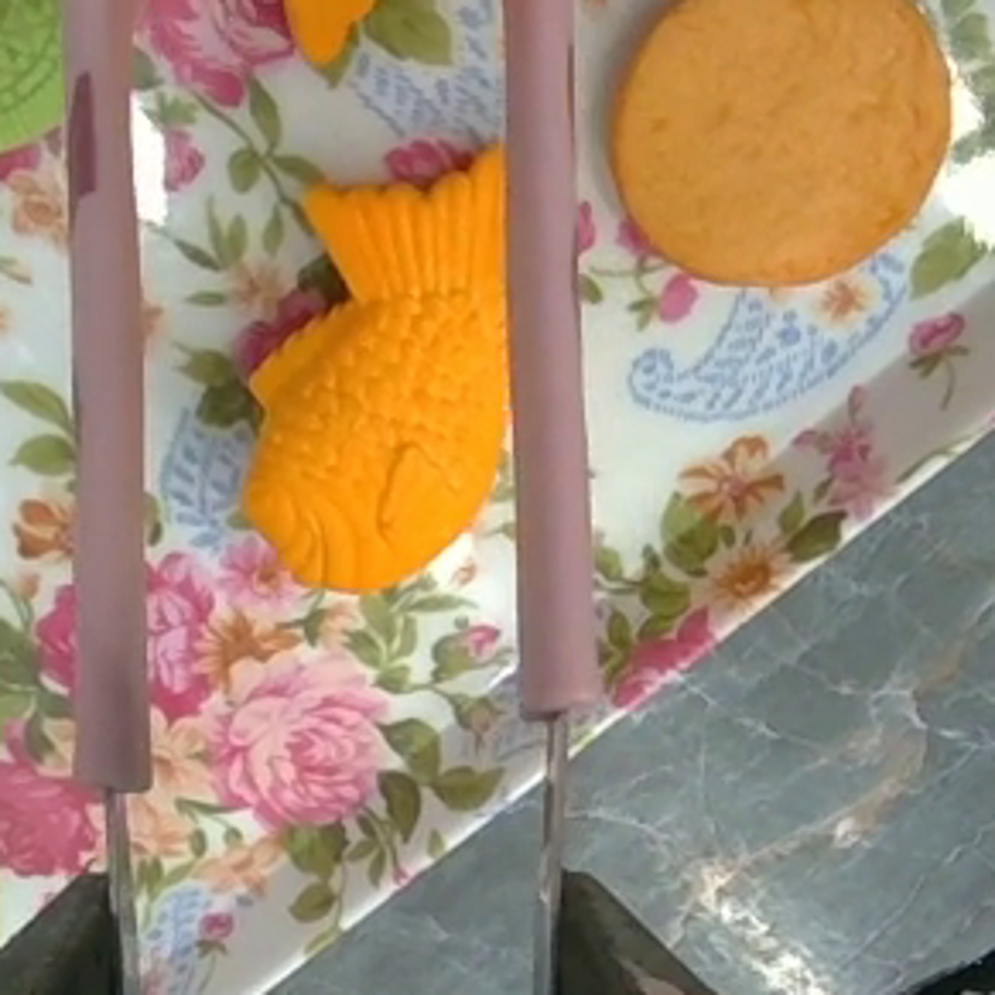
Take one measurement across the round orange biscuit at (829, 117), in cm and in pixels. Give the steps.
Real size ≈ 4.3 cm
Edge pixels: (613, 117), (948, 117)
Apparent size = 948 - 613 = 335 px
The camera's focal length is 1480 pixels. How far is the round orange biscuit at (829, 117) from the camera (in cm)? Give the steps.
Distance = focal length * real size / apparent size = 1480 * 4.3 / 335 = 19.0 cm
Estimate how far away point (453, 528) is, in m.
0.207
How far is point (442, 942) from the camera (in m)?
0.275
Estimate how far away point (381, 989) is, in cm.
28.1
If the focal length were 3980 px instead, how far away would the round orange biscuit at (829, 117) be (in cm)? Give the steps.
Distance = focal length * real size / apparent size = 3980 * 4.3 / 335 = 51.1 cm
